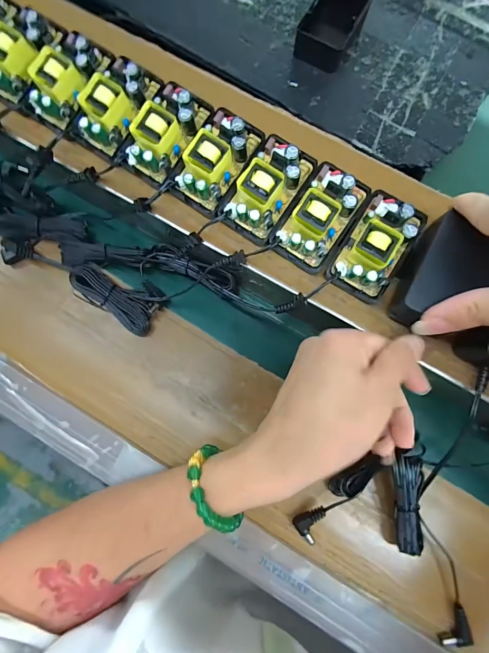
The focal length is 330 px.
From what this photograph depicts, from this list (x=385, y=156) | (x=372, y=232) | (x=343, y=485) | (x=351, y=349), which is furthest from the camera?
(x=385, y=156)

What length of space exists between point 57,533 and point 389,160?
0.36m

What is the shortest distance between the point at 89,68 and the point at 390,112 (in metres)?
0.24

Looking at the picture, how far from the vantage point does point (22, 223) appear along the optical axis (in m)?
0.28

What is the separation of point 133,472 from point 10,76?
30.5 centimetres

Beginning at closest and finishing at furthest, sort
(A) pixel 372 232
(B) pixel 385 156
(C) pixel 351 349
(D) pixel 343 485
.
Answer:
(C) pixel 351 349
(A) pixel 372 232
(D) pixel 343 485
(B) pixel 385 156

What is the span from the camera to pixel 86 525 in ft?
0.66

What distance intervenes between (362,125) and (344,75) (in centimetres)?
5.2

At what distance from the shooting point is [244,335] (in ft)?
0.96

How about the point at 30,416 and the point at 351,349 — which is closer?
the point at 351,349

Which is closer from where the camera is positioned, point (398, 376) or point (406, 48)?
point (398, 376)

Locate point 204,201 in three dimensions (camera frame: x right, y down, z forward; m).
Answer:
(-0.029, -0.091, 0.240)

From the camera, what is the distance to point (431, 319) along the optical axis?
0.630 ft

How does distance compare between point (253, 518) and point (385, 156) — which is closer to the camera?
point (253, 518)

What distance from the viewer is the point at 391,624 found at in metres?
0.24

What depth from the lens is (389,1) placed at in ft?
1.01

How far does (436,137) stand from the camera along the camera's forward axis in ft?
0.92

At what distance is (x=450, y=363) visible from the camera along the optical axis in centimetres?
23.1

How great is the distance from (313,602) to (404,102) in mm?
408

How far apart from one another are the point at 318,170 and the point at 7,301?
599 millimetres

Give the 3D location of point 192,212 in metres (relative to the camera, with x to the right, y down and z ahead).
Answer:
(-0.040, -0.086, 0.247)

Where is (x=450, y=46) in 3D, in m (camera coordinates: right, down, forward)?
(0.189, -0.256, 0.300)

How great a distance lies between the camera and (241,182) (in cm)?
22.2
